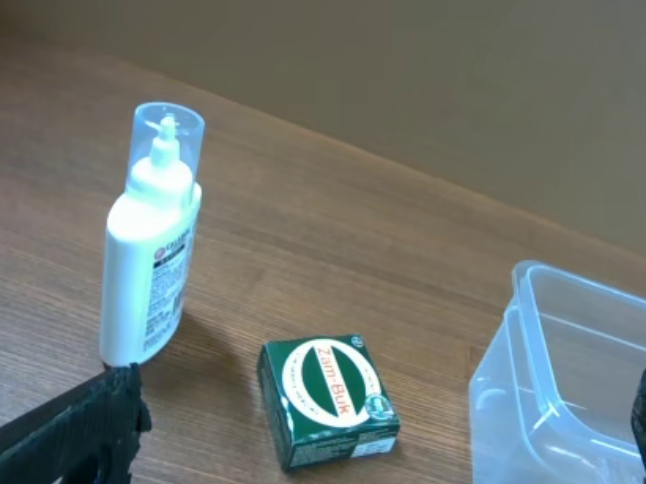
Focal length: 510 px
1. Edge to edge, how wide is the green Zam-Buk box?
~6.3 cm.
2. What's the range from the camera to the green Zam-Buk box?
~25.9 cm.
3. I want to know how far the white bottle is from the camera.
~23.0 cm.
